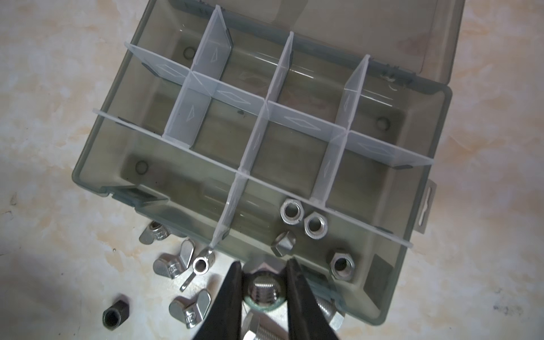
Q1. I'd like the distance from the camera to the spot at (121, 205).
A1. It's 22.5 cm away.

Q2. Please determine whether the spot at (410, 210) is closer to the camera than the spot at (482, 182).
A2. Yep

Q3. What's the distance from my viewpoint to the spot at (123, 169)?
A3. Depth: 22.7 cm.

Q4. Compare the depth of the spot at (99, 85) and the spot at (304, 55). Which is farther?
A4. That would be the spot at (99, 85).

Q5. How much distance separates the camera from the spot at (131, 214)?
A5. Roughly 22.3 cm from the viewpoint.

Q6. If I drew a straight line from the spot at (99, 85) to the spot at (304, 55), how long would it be?
A6. ~26.0 cm

